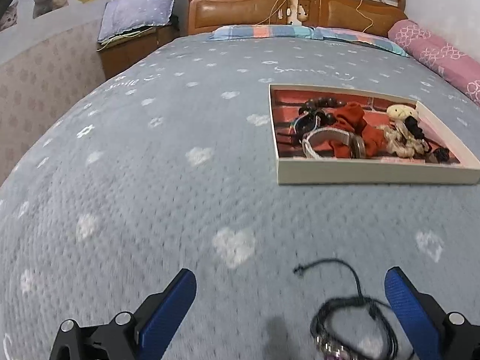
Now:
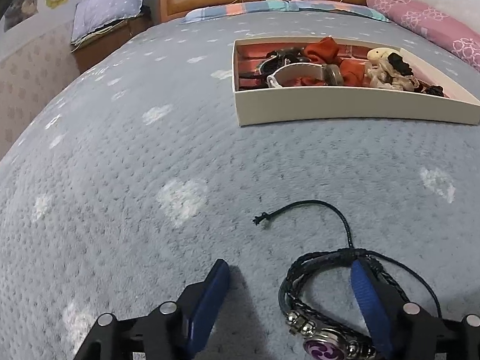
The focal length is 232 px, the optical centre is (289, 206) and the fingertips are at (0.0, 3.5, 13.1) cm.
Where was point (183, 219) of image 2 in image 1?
[236, 263]
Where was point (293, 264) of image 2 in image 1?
[320, 304]
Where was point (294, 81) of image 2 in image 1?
[323, 143]
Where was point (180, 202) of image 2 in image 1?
[233, 250]
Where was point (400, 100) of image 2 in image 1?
[409, 170]
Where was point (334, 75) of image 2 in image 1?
[359, 146]
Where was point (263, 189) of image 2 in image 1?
[298, 246]
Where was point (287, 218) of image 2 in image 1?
[316, 270]
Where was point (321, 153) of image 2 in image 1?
[342, 218]
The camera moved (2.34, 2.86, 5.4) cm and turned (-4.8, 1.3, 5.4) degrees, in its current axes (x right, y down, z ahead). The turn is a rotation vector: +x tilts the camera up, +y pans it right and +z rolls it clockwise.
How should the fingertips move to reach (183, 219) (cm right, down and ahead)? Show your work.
Match in image 1: (236, 263)
Lens distortion: too large to triangulate
Estimated depth ≈ 13.8 cm
Right of the camera ≈ -6.8 cm
Down from the camera ≈ 0.8 cm
Offset = (right, down, depth) - fingertips = (-6.8, 0.8, 13.8) - (0.0, 3.5, 13.1) = (-6.8, -2.7, 0.7) cm
Between the fingers? no
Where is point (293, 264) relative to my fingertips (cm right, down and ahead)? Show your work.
Match in image 1: (320, 304)
Lens distortion: too large to triangulate
Estimated depth ≈ 11.1 cm
Right of the camera = (x - centre x) * depth / focal length = (293 - 289) * 11.1 / 232 = 0.2 cm
Down from the camera = (y - centre y) * depth / focal length = (264 - 206) * 11.1 / 232 = 2.8 cm
Offset = (right, down, depth) - fingertips = (0.2, 2.8, 11.1) - (0.0, 3.5, 13.1) = (0.2, -0.7, -2.0) cm
Between the fingers? maybe
